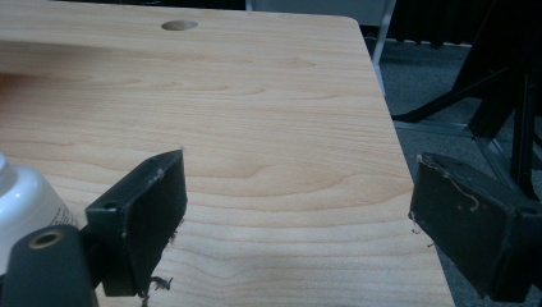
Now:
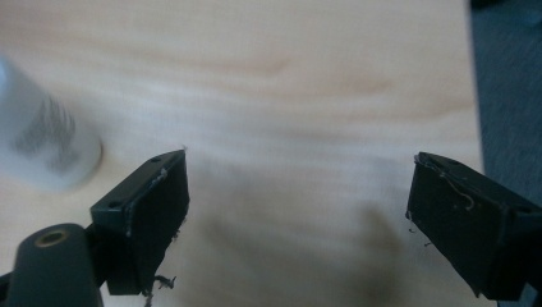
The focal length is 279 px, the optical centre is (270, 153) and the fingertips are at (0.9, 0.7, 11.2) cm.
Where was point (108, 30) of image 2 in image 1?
[109, 151]
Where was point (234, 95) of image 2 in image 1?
[218, 196]
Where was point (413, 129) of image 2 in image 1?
[370, 212]
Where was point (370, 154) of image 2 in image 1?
[337, 235]
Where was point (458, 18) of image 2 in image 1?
[387, 126]
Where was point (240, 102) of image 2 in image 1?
[223, 202]
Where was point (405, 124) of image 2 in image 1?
[362, 208]
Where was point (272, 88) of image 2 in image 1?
[250, 188]
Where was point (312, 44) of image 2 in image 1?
[280, 152]
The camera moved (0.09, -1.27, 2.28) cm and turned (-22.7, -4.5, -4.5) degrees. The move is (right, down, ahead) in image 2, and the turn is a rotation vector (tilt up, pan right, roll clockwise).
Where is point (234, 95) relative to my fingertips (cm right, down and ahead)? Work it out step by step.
Match in image 1: (218, 196)
Lens distortion: small
Corrected for the turn = (218, 196) rotated by (22.7, 4.5, 4.5) degrees = (241, 81)
Parallax in y = 81 - 95 = -14 px
Pixels from centre = 81 - 153 = -72 px
Depth = (focal length × move down - pixels from centre × move ahead) / parallax = (279 × (-1.27) - (-72) × 2.28) / (-14) = (-354.33 - (-164.16)) / (-14) = -190.17 / (-14) = 13.6 cm
Right of the camera = (x - centre x) × depth / focal length = (234 - 270) × 13.6 / 279 = -1.8 cm
Down from the camera = (y - centre y) × depth / focal length = (95 - 153) × 13.6 / 279 = -2.8 cm
From the fingertips = (right, down, depth) - fingertips = (-1.8, -2.8, 13.6) - (0.9, 0.7, 11.2) = (-2.7, -3.5, 2.4) cm
Between the fingers? no
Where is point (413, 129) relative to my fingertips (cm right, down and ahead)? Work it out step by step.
Match in image 1: (370, 212)
Lens distortion: small
Corrected for the turn = (370, 212) rotated by (22.7, 4.5, 4.5) degrees = (394, 109)
Parallax in y = 109 - 129 = -20 px
Pixels from centre = 109 - 153 = -44 px
Depth = (focal length × move down - pixels from centre × move ahead) / parallax = (279 × (-1.27) - (-44) × 2.28) / (-20) = (-354.33 - (-100.32)) / (-20) = -254.01 / (-20) = 12.7 cm
Right of the camera = (x - centre x) × depth / focal length = (413 - 270) × 12.7 / 279 = 6.5 cm
Down from the camera = (y - centre y) × depth / focal length = (129 - 153) × 12.7 / 279 = -1.1 cm
From the fingertips = (right, down, depth) - fingertips = (6.5, -1.1, 12.7) - (0.9, 0.7, 11.2) = (5.6, -1.8, 1.5) cm
Between the fingers? no
